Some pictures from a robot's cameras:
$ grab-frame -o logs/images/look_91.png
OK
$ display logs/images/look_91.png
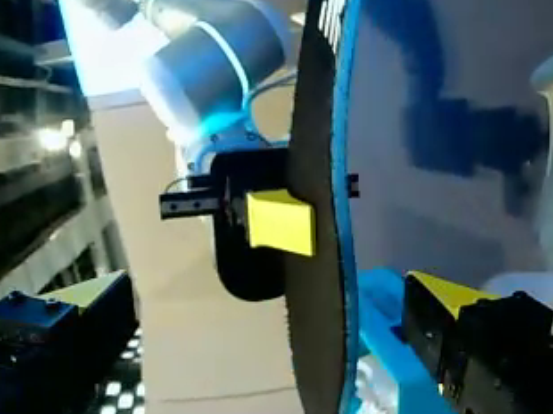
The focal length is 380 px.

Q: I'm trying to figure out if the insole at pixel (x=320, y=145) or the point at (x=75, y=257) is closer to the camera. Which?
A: The insole at pixel (x=320, y=145).
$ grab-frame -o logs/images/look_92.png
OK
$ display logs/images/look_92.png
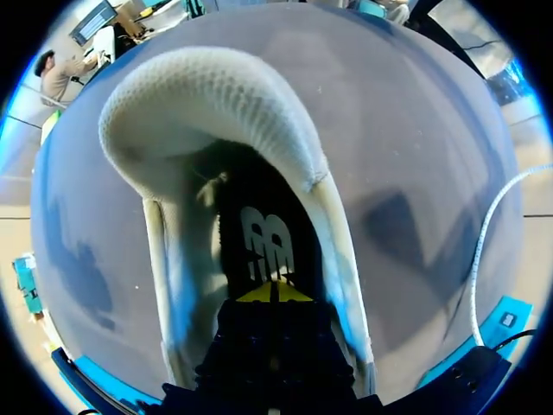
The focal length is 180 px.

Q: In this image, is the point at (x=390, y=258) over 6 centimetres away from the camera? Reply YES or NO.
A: YES.
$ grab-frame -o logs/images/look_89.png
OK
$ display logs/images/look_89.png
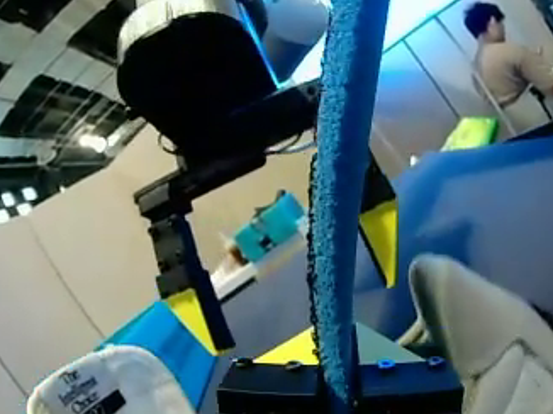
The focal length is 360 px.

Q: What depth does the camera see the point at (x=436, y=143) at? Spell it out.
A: One hundred ninety-five centimetres.
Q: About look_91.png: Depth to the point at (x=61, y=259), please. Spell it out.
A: Six hundred seventy-one centimetres.
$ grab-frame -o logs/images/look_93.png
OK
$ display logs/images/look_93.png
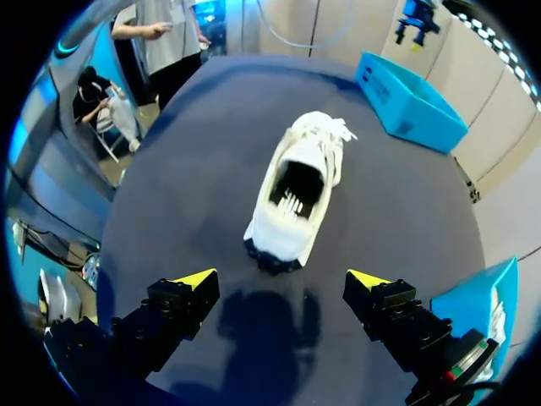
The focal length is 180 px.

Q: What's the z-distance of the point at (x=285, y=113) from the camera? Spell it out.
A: Thirty-eight centimetres.
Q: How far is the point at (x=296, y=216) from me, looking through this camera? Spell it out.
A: Twenty-three centimetres.
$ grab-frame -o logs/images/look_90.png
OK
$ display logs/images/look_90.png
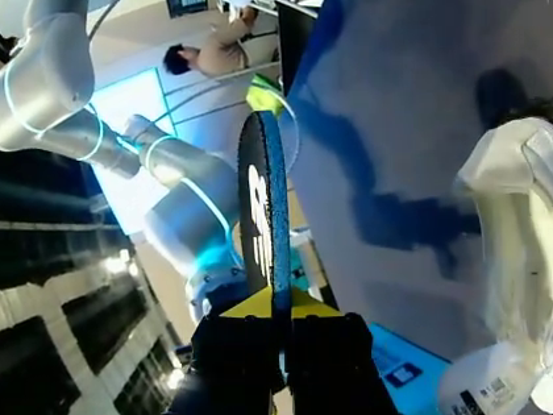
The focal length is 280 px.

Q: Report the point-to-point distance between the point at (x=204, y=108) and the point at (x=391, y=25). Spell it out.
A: One hundred ninety-two centimetres.
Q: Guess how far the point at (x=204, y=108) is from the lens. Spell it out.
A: One hundred ninety-seven centimetres.
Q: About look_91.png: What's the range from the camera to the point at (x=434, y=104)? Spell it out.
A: Forty-nine centimetres.
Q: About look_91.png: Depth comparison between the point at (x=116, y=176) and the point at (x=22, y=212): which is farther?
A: The point at (x=22, y=212).
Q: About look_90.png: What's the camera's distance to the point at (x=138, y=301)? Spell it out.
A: Six hundred seventy-six centimetres.
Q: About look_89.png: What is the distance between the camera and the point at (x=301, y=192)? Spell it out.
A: Two hundred twenty-eight centimetres.
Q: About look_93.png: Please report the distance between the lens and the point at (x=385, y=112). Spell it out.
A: Thirty-eight centimetres.
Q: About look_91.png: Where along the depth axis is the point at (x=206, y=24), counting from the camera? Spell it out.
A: Thirty-eight centimetres.
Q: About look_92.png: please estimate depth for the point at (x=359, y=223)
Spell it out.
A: Fourteen centimetres.
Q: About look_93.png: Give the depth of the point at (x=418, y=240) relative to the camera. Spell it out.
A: Twenty-six centimetres.
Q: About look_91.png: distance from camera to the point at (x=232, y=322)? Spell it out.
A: Two hundred sixty-two centimetres.
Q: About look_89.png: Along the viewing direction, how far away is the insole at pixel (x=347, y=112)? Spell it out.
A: Six centimetres.
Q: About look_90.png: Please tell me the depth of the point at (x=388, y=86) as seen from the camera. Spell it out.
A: Thirty-two centimetres.
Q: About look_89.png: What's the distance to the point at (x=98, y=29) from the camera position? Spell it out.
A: Five hundred fifty-one centimetres.
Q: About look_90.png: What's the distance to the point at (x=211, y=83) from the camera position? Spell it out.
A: One hundred eighty-two centimetres.
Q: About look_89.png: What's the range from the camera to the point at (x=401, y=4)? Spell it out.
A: One hundred fifty-one centimetres.
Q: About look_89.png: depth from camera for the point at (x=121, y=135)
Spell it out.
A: Eight hundred nine centimetres.
